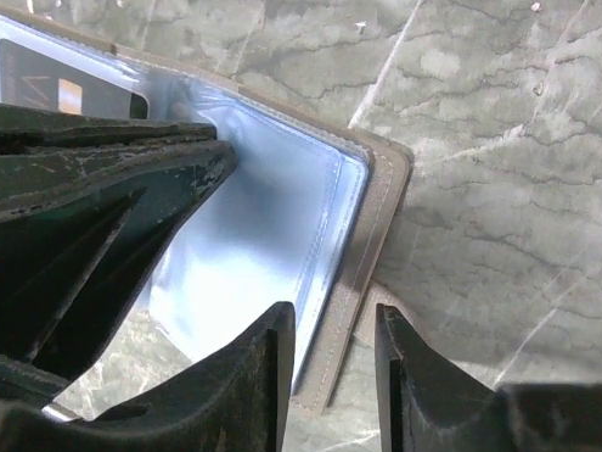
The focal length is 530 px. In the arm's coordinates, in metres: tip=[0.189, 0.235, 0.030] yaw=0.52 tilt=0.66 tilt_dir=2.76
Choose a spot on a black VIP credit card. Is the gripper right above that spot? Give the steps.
Black VIP credit card: at (43, 83)
Going straight down, the gripper lands at: (367, 287)
Error right in the picture ≈ -0.114 m
Error up in the picture ≈ 0.061 m
Picture right, in the arm's axes = (cos(yaw), sin(yaw)) = (cos(0.52), sin(0.52)) = (0.868, 0.497)
Picture up, in the arm's axes = (-sin(yaw), cos(yaw)) = (-0.497, 0.868)
Move = error right × picture right + error up × picture up = -0.114 × (0.868, 0.497) + 0.061 × (-0.497, 0.868) = (-0.129, -0.004) m
New position = tip + move = (0.189, 0.235) + (-0.129, -0.004) = (0.060, 0.231) m
Distance to move = √((-0.129)² + (-0.004)²) = 0.129 m
Lined up (within 0.02 m)? 0.129 ≥ 0.02, so no
